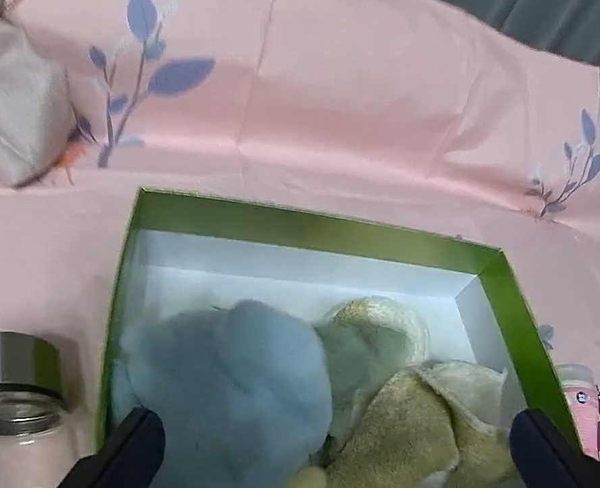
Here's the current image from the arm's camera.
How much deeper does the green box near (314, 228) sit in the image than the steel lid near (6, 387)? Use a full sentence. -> The depth of the green box near (314, 228) exceeds that of the steel lid near (6, 387) by 12.7cm.
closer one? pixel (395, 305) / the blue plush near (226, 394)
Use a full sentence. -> Between pixel (395, 305) and the blue plush near (226, 394), the lens is nearest to the blue plush near (226, 394).
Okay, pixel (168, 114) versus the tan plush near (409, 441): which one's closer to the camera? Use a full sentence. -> Between pixel (168, 114) and the tan plush near (409, 441), the one more in the foreground is the tan plush near (409, 441).
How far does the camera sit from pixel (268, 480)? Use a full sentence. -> Relative to the camera, pixel (268, 480) sits at a depth of 13.9cm.
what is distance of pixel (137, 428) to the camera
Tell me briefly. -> Pixel (137, 428) has a depth from the camera of 9.2cm.
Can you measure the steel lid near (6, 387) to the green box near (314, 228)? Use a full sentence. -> distance from the steel lid near (6, 387) to the green box near (314, 228) is roughly 19.8cm
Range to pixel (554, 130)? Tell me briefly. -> Pixel (554, 130) is at a depth of 49.2cm.
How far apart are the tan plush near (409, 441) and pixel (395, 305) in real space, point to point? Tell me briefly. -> From the tan plush near (409, 441) to pixel (395, 305) it is 11.2cm.
